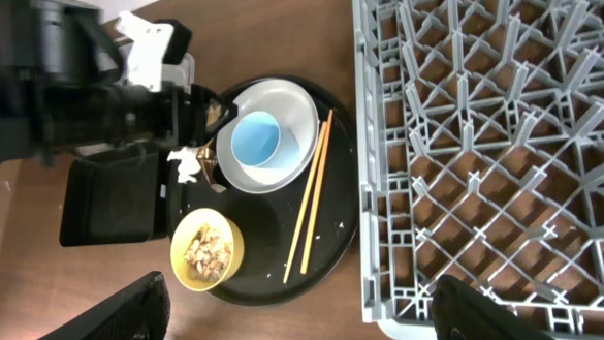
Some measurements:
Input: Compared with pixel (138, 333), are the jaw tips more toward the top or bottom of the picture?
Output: Top.
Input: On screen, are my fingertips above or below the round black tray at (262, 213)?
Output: Below.
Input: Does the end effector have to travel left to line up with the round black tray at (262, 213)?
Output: Yes
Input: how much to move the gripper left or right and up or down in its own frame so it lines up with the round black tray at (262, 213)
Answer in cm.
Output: Left: 5.3 centimetres, down: 21.0 centimetres.
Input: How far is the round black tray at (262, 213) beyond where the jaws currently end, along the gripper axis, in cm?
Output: Approximately 37.2 centimetres.
